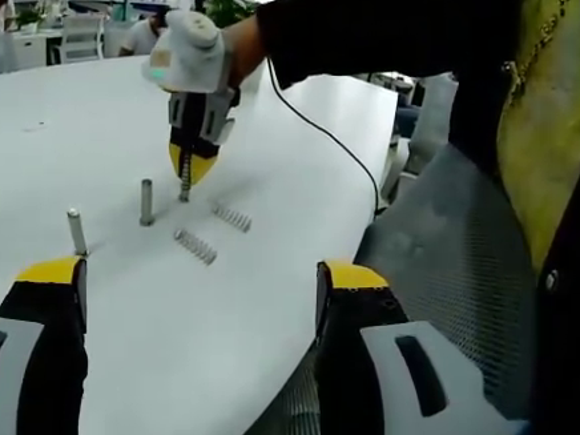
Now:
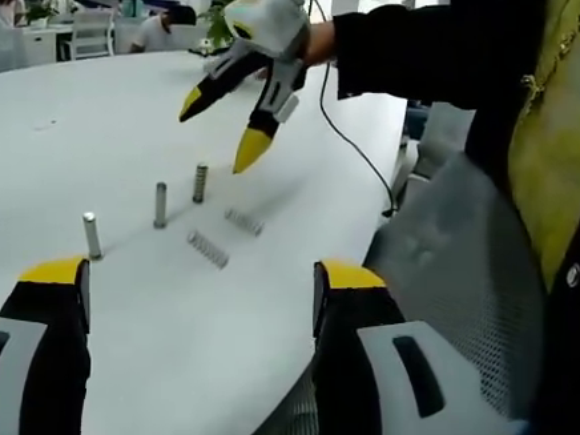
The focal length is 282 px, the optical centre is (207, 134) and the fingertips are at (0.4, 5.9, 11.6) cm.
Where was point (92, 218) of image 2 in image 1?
[76, 214]
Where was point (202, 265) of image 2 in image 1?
[190, 262]
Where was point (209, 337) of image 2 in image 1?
[198, 334]
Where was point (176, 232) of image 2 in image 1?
[162, 229]
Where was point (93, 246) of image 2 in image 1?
[79, 243]
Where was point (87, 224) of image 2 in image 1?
[71, 219]
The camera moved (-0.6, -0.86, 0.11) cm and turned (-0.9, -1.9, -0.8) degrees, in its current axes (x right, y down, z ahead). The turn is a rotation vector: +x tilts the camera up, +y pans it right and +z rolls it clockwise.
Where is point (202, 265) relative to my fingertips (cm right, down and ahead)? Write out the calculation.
In image 1: (190, 262)
Lens distortion: small
Corrected for the turn = (190, 262) rotated by (0.9, 1.9, 0.8) degrees = (198, 256)
Shift in y = 256 − 265 = -9 px, too small to triangulate
Estimated depth ≈ 27.2 cm
Right of the camera ≈ -0.6 cm
Down from the camera ≈ 13.6 cm
Offset = (right, down, depth) − fingertips = (-0.6, 13.6, 27.2) − (0.4, 5.9, 11.6) = (-1.0, 7.7, 15.6) cm
Would closing now pinch that exact spot? no
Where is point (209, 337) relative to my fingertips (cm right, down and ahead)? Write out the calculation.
In image 1: (198, 334)
Lens distortion: too large to triangulate
Estimated depth ≈ 19.6 cm
Right of the camera ≈ 0.1 cm
Down from the camera ≈ 17.3 cm
Offset = (right, down, depth) − fingertips = (0.1, 17.3, 19.6) − (0.4, 5.9, 11.6) = (-0.3, 11.4, 8.0) cm
Would closing now pinch that exact spot? no
